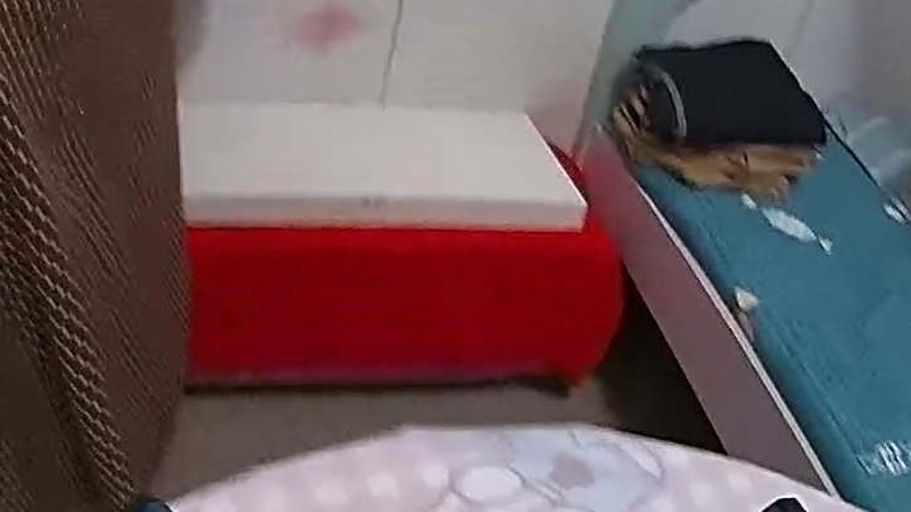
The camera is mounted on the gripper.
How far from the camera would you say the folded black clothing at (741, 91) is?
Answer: 1.19 m or so.
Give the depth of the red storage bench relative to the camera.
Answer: 1.14 m or so.
